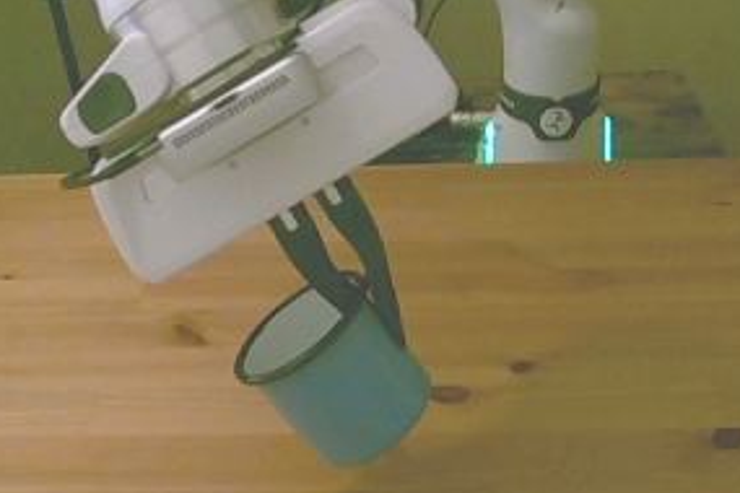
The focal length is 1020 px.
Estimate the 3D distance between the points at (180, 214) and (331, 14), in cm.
13.3
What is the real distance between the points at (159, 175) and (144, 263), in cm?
4.8
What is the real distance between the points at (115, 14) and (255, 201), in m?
0.118
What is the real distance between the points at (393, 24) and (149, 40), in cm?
12.3
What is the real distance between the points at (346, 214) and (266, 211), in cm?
4.3
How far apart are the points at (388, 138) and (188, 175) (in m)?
0.108
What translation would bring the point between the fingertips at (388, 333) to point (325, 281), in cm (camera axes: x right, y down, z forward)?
-3.4, -3.0, -1.9
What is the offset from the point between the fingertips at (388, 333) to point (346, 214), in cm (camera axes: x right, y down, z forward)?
-2.2, -6.7, -2.6
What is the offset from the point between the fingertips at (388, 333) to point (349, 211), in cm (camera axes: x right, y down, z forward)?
-2.1, -6.9, -2.6
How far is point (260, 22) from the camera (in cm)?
50.9
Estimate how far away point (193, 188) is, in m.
0.539
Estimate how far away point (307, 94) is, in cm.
53.4
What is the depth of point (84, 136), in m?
0.518
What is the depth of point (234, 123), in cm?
53.6
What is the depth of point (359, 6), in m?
0.524
